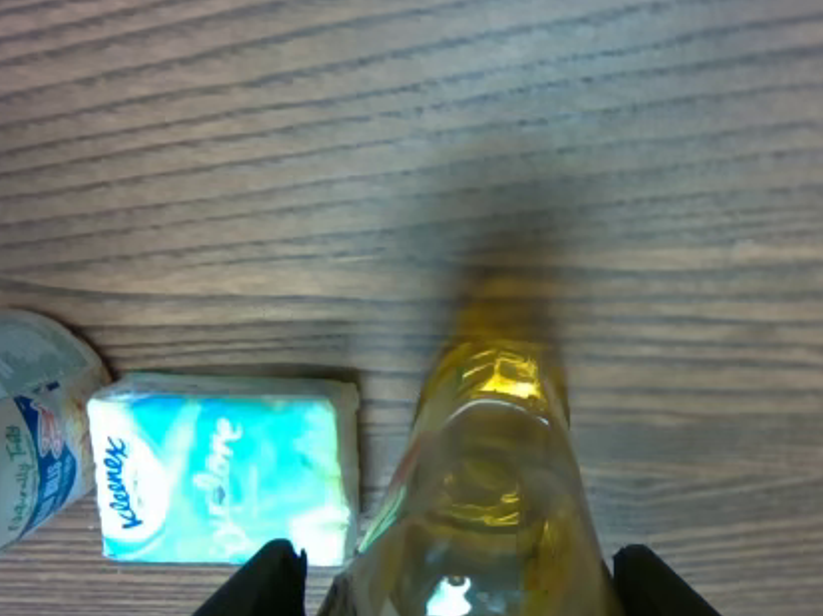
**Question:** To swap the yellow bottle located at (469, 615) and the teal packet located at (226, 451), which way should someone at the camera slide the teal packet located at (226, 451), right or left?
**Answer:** right

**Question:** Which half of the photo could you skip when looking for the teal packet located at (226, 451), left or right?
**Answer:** right

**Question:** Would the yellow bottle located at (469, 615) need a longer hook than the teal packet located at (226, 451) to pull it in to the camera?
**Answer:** no

